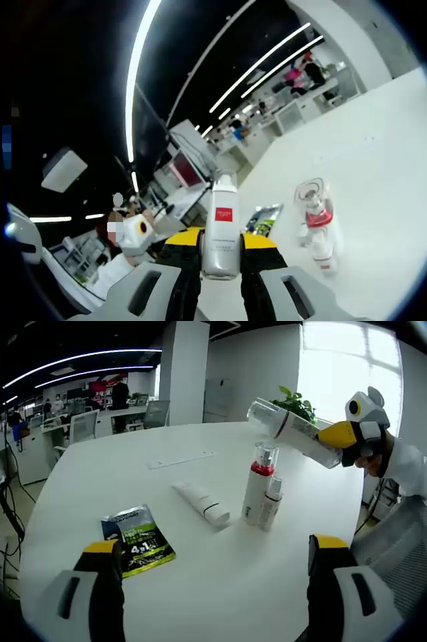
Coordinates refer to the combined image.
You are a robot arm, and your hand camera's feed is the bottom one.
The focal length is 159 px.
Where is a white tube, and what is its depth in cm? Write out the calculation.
Position in the image: (202, 502)
Opposite edges: (196, 510), (210, 495)
Apparent span = sqrt((210 - 196)^2 + (510 - 495)^2) = 21 px
Real span ≈ 4.4 cm
Distance = focal length * real span / apparent span = 159 * 4.4 / 21 = 33.3 cm
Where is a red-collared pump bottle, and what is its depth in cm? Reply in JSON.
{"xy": [256, 482], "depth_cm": 27.4}
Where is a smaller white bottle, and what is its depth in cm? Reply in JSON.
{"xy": [270, 504], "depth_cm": 27.0}
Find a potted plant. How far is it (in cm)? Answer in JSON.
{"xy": [295, 405], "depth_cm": 86.9}
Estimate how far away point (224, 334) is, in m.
2.815
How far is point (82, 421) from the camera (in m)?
1.150
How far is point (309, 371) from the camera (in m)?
1.821
